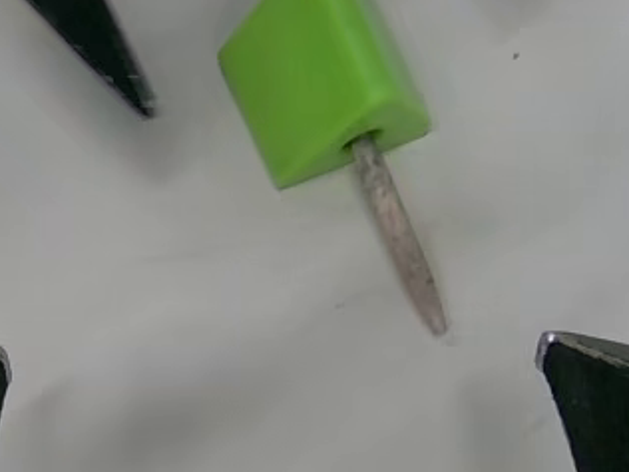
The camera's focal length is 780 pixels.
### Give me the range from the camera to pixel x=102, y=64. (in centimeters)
Roughly 12.7 centimetres

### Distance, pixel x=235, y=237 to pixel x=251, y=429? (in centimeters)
Roughly 3.5 centimetres

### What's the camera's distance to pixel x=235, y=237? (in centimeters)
Roughly 14.3 centimetres

